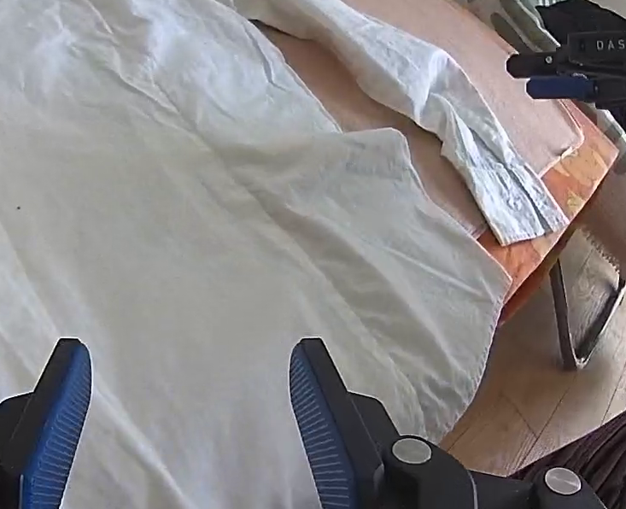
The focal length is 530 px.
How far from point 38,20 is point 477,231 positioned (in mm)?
306

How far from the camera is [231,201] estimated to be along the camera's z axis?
9.45 inches

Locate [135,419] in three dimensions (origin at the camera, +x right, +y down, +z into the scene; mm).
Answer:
(-56, 55, 159)

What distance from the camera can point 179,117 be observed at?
0.259 meters

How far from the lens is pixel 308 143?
0.266m

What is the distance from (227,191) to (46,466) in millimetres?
181

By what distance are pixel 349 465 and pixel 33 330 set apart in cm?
13.2

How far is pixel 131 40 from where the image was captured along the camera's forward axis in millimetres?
281

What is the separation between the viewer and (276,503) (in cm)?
17.2

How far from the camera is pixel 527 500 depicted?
78 mm

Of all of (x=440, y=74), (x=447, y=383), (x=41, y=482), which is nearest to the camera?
(x=41, y=482)

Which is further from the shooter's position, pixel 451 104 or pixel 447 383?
pixel 451 104

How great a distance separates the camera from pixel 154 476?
14.9 cm

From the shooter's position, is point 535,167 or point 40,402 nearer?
point 40,402

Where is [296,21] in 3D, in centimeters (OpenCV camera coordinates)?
(-0.7, -17.2, 36.4)

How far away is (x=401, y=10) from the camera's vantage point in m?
0.539

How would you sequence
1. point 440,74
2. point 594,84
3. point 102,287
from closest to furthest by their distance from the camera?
point 102,287
point 594,84
point 440,74

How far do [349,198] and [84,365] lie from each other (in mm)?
185

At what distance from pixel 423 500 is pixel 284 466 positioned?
0.388 feet

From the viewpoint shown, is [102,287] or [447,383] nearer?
[102,287]

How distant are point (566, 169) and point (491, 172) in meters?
0.160

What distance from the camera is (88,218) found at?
7.96 inches

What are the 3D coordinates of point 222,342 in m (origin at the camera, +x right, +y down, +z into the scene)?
(-0.033, 0.033, 0.192)
